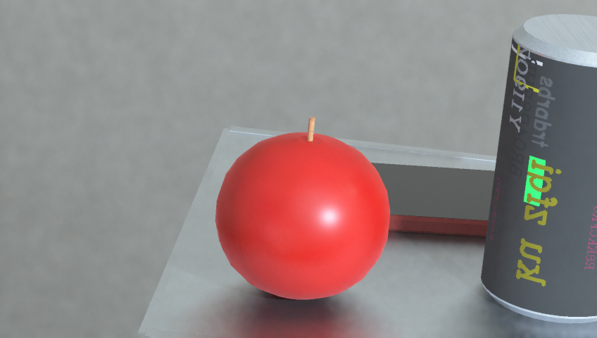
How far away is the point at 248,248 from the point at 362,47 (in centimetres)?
247.9

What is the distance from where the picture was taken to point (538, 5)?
10.238 ft

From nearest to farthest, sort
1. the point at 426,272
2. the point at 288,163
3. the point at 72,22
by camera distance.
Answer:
the point at 288,163, the point at 426,272, the point at 72,22

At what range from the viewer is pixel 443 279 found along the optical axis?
0.841 m

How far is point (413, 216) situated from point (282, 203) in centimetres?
13.4

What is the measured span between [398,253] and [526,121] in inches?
4.40

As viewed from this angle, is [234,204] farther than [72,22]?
No

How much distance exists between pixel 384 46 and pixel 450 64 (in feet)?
0.393

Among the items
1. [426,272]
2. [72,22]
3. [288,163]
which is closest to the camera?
[288,163]

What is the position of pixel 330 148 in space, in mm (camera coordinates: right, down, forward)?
(14, -9, 788)

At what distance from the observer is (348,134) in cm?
330.0

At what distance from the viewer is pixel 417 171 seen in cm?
94.5

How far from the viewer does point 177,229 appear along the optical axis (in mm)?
3464

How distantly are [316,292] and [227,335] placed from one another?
45mm

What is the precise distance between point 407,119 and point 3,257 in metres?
0.874

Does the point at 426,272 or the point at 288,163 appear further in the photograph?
the point at 426,272

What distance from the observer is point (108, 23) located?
337.7cm

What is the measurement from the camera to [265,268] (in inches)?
30.62

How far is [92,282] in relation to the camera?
3.557 meters

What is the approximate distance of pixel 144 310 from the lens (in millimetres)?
3541

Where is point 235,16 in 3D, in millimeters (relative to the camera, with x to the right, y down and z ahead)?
(-111, -269, 3296)

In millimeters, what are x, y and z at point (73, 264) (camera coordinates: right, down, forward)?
(-429, 182, 3558)
